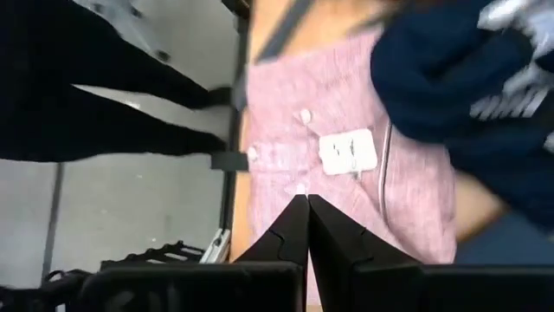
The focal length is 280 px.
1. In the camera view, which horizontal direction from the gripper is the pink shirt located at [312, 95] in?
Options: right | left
right
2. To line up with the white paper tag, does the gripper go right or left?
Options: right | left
right
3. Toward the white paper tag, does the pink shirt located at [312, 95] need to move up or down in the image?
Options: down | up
down
